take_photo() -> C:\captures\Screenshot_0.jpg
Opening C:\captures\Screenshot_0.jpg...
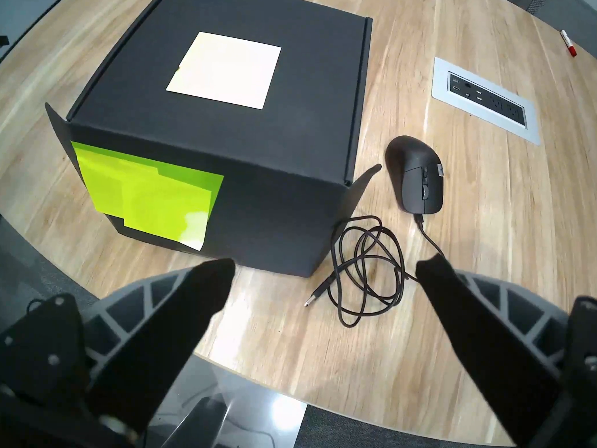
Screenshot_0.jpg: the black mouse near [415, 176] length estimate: 5 inches
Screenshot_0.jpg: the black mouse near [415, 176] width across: 3 inches
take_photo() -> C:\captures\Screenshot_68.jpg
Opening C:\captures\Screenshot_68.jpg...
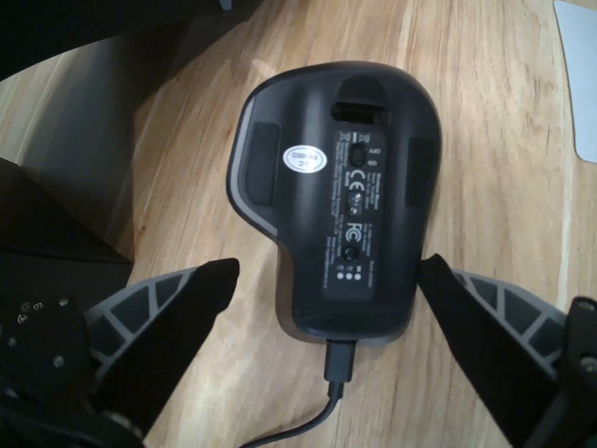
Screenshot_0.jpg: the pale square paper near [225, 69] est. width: 3 inches
